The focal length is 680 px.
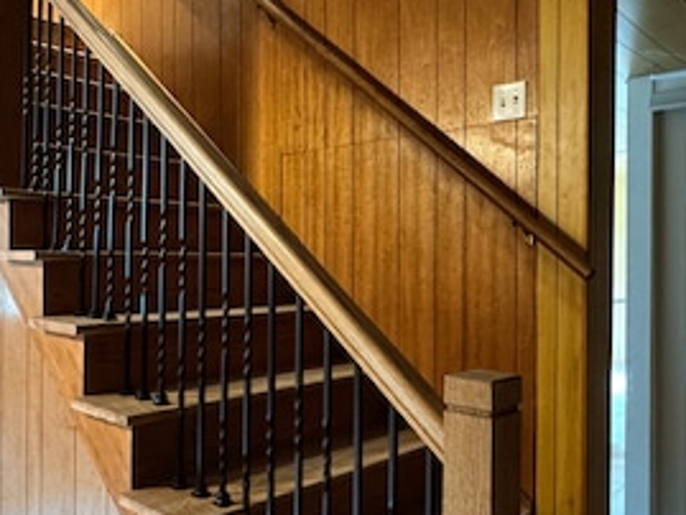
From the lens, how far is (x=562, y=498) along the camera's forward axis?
198 centimetres

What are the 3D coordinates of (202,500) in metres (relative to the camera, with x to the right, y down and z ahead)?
(-0.31, 0.56, 1.59)

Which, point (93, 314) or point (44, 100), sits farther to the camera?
point (44, 100)

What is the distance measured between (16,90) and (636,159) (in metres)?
2.52

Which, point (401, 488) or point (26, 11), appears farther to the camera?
point (26, 11)

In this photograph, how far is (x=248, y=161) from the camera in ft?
9.97

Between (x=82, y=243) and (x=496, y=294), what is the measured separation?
4.37 ft

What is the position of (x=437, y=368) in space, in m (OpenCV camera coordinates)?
(0.33, 0.38, 2.30)

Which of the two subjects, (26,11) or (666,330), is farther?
(666,330)

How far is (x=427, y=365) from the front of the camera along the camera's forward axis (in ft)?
7.63

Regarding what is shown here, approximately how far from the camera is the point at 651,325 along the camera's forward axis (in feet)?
9.63

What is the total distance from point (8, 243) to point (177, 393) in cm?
79

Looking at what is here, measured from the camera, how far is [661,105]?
2.92m

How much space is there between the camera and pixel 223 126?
316cm

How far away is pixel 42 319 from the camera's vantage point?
2016 millimetres

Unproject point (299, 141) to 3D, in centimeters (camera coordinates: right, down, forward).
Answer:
(-16, -47, 278)

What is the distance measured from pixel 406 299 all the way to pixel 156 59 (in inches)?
78.3

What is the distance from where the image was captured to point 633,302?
9.85 ft

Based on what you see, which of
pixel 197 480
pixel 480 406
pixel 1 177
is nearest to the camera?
pixel 480 406

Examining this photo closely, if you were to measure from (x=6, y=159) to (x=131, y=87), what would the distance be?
84cm

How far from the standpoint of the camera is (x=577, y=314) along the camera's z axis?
1.94 metres

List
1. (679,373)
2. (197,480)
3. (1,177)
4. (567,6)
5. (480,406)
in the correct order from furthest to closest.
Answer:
(679,373) > (1,177) > (567,6) > (197,480) > (480,406)

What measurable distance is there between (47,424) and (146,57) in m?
2.13
